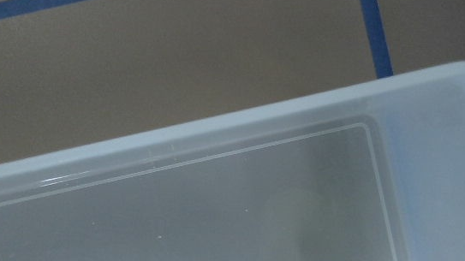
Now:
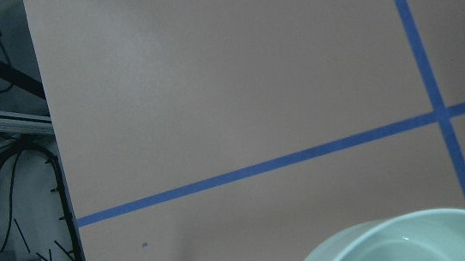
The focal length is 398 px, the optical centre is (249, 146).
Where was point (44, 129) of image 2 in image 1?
out of view
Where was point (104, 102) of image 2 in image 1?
out of view
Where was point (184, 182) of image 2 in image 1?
out of view
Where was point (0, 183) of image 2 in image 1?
out of view
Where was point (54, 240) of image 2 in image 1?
out of view
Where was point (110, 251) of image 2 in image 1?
out of view
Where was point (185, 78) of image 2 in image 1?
out of view
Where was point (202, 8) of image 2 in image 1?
out of view
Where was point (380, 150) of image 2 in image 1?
out of view
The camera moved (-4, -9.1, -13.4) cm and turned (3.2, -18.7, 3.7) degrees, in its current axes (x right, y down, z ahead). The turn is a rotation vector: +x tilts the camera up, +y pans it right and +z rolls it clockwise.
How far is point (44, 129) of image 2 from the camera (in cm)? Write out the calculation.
Match in image 1: out of view, so can't triangulate
Estimated depth ≈ 126.8 cm
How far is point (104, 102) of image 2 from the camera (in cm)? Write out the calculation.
Match in image 1: out of view, so can't triangulate
Estimated depth ≈ 44.7 cm
